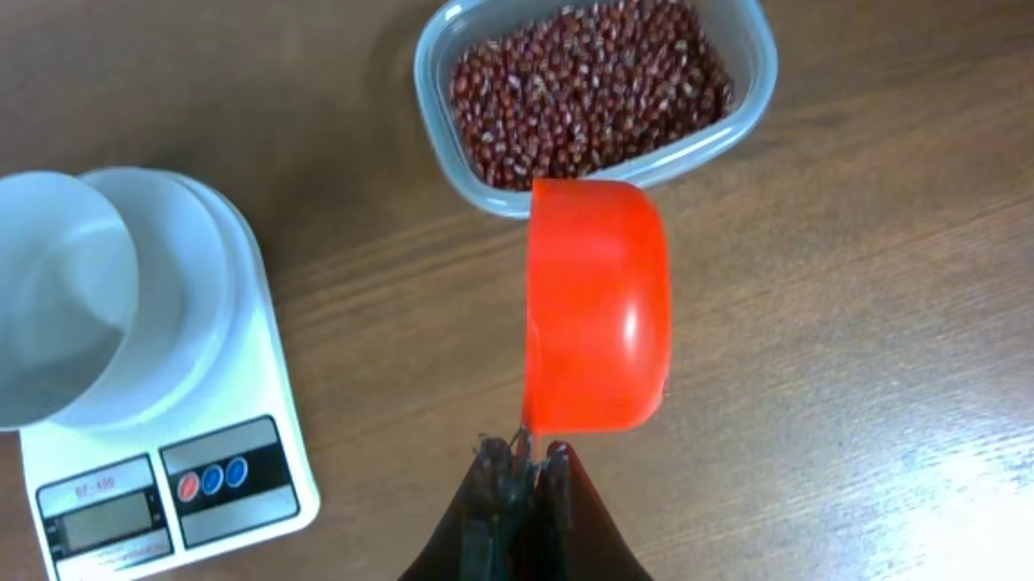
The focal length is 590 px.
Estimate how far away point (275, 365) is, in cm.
31.5
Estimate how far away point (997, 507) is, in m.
0.28
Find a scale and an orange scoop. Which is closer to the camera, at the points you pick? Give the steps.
Scale: at (170, 473), depth: about 31.3 cm
Orange scoop: at (596, 258), depth: about 9.5 cm
Compare the depths: 9.5 < 31.3
Closer to the camera: orange scoop
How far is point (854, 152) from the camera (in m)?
0.32
